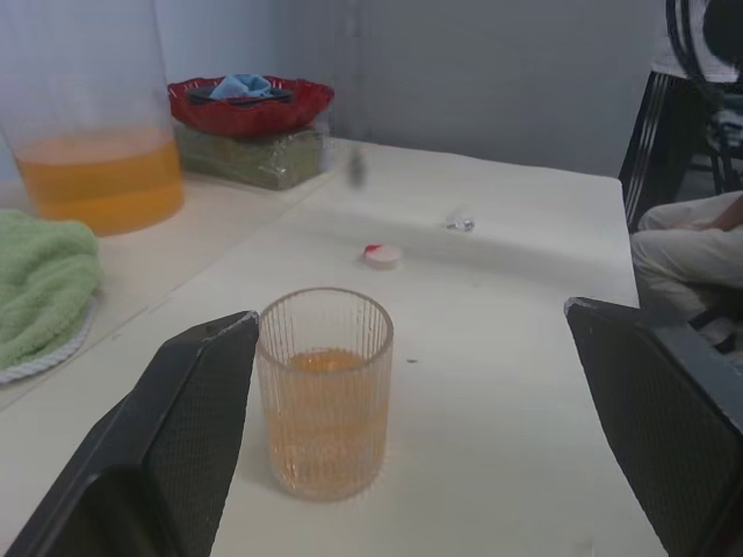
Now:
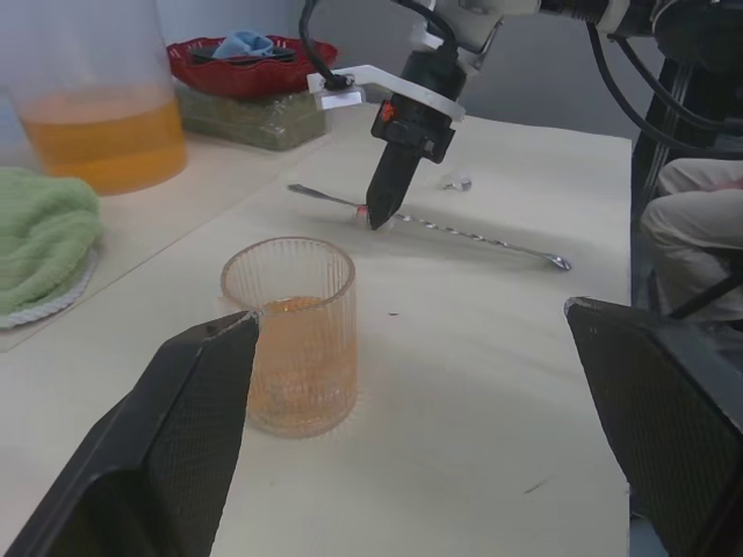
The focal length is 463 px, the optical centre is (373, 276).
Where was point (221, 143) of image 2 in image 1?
[218, 182]
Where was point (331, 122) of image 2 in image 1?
[328, 161]
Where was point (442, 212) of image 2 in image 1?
[449, 253]
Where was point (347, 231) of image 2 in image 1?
[355, 272]
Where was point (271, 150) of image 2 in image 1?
[269, 189]
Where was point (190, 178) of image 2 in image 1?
[189, 218]
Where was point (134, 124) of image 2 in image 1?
[134, 165]
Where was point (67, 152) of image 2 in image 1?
[64, 193]
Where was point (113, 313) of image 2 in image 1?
[117, 365]
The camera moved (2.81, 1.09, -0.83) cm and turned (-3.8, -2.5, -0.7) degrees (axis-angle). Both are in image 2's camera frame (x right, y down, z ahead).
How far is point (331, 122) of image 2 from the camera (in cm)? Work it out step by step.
In image 1: (328, 161)
Lens distortion: small
Without the rotation = (328, 161) rotated by (3.8, 2.5, 0.7) degrees = (349, 128)
Disparity in x = 349 - 331 = 18 px
Pixels from centre = 349 - 373 = -24 px
Depth = (focal length * move right - pixels from centre * move ahead) / disparity = (463 * 2.81 - (-24) * (-0.83)) / 18 = (1301.03 - 19.92) / 18 = 1281.11 / 18 = 71.2 cm
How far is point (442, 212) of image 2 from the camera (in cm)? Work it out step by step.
In image 1: (449, 253)
Lens distortion: small
Without the rotation = (449, 253) rotated by (3.8, 2.5, 0.7) degrees = (471, 223)
Disparity in x = 471 - 442 = 29 px
Pixels from centre = 471 - 373 = 98 px
Depth = (focal length * move right - pixels from centre * move ahead) / disparity = (463 * 2.81 - 98 * (-0.83)) / 29 = (1301.03 - (-81.34)) / 29 = 1382.37 / 29 = 47.7 cm
